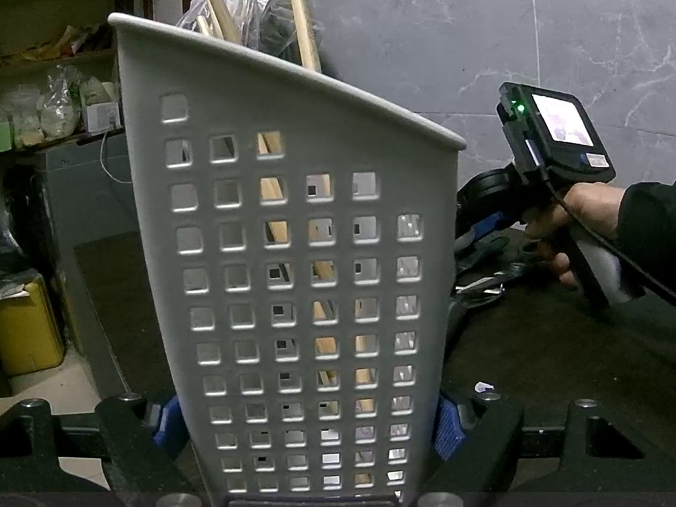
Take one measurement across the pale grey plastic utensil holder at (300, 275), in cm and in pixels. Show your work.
Actual size: about 6.6 cm
Opposite edges: (144, 255), (454, 263)
Size in pixels = sqrt((454 - 144)^2 + (263 - 255)^2) = 310 px
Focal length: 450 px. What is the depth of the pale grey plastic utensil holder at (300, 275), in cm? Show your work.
Depth = focal length * actual size / size in pixels = 450 * 6.6 / 310 = 9.6 cm
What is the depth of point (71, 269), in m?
1.122
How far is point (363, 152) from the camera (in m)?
0.083
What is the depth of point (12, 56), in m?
1.489
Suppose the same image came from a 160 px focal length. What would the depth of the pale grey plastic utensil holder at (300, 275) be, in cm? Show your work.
Depth = focal length * actual size / size in pixels = 160 * 6.6 / 310 = 3.4 cm
